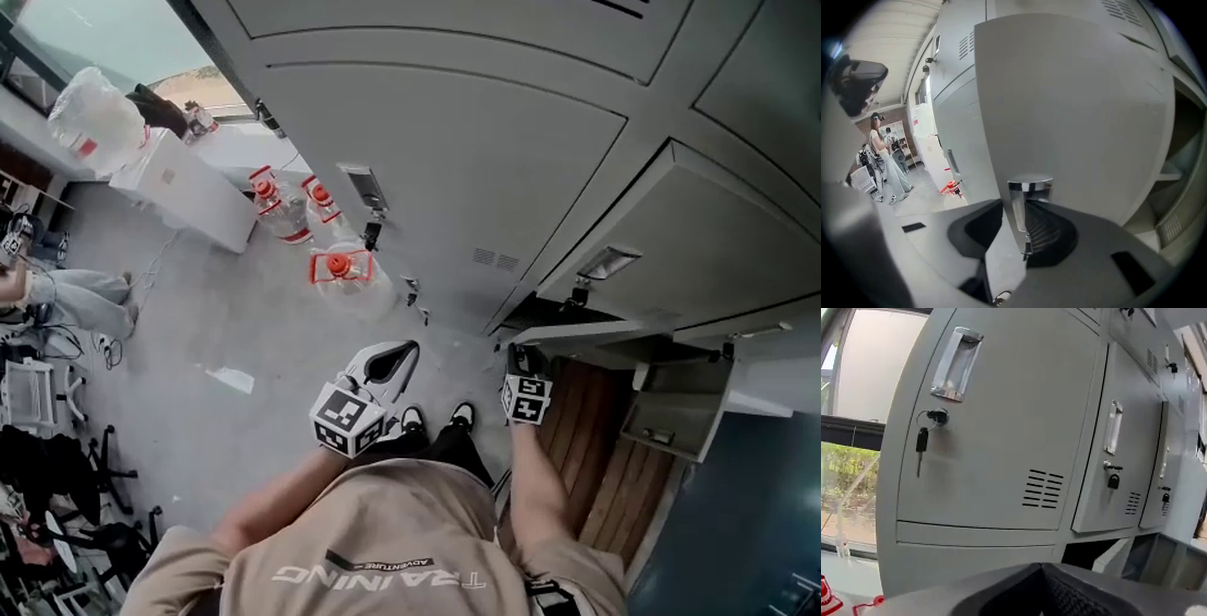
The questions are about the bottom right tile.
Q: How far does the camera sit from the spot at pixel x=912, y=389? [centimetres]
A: Around 19.0 centimetres.
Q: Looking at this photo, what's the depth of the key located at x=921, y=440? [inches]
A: Around 6.7 inches.
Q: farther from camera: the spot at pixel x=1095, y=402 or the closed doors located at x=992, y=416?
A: The spot at pixel x=1095, y=402.
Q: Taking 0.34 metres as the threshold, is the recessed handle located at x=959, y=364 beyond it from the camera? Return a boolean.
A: False
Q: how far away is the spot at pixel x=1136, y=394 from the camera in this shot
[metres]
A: Around 0.333 metres.
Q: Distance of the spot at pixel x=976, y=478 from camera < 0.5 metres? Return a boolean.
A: True
